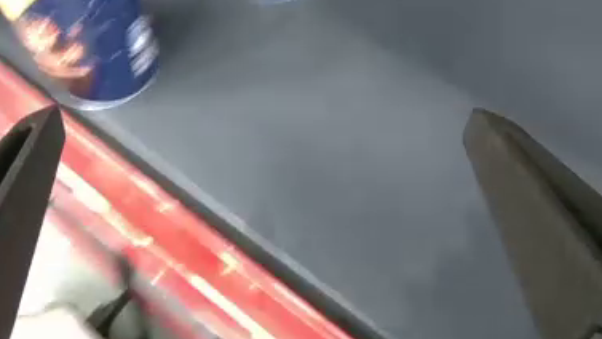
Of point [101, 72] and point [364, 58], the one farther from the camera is point [364, 58].
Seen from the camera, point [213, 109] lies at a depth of 11 inches.
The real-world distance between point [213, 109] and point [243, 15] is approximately 3 inches.
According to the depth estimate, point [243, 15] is 12 inches from the camera.
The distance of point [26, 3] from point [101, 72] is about 2 inches.
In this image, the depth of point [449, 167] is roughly 11 inches.
